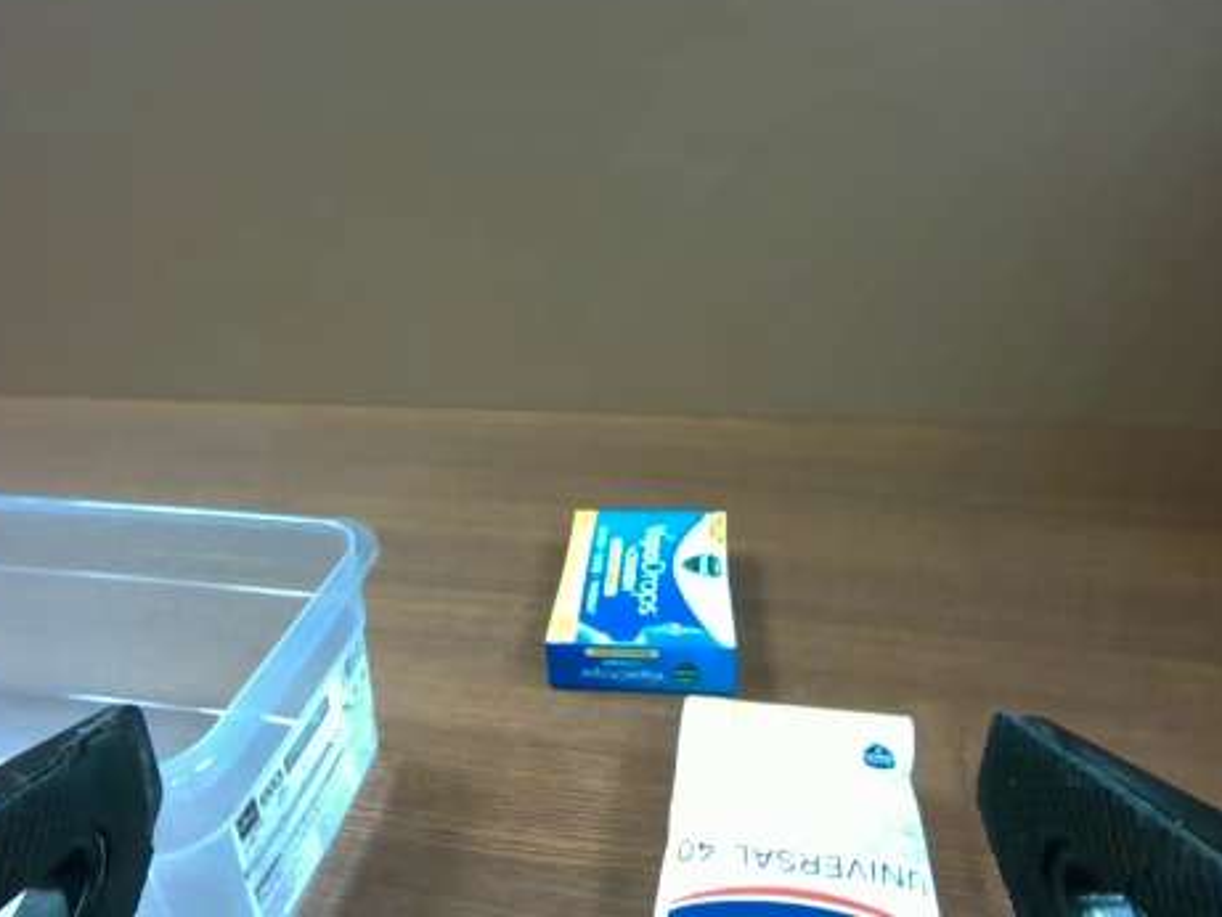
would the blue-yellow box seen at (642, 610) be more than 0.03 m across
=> yes
